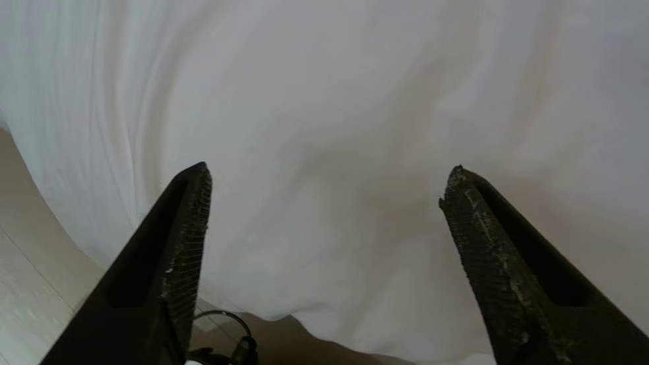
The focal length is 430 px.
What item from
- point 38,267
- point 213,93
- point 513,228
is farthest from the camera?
point 38,267

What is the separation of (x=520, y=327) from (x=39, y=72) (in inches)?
12.78

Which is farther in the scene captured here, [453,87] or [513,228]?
[453,87]

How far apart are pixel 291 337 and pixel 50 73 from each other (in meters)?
0.65

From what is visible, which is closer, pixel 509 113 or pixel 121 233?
pixel 509 113

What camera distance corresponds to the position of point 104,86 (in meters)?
0.24

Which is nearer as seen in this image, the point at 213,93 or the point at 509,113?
the point at 509,113

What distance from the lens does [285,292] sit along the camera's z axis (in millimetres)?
222

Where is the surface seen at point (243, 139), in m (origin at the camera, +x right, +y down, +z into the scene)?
(-0.039, -0.021, 0.204)

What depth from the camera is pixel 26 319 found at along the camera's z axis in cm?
106.2

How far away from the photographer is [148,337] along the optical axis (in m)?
0.07

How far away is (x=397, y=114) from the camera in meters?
0.18

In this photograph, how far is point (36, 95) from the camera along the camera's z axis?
0.29 meters

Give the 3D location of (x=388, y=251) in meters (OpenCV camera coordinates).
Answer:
(0.028, 0.030, 0.188)

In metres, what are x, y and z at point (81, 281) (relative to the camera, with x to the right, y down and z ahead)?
(-0.626, 0.254, 1.039)

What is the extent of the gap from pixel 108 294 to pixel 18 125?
318 millimetres

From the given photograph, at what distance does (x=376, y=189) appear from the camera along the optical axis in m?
0.18

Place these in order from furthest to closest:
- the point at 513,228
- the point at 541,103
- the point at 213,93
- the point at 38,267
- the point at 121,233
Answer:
the point at 38,267 > the point at 121,233 > the point at 213,93 > the point at 541,103 > the point at 513,228

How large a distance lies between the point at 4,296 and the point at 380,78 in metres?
1.34

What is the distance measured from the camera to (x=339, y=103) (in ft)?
0.60

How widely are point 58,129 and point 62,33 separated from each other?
64 millimetres

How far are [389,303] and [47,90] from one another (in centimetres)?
26.5

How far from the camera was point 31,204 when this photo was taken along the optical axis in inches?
43.74
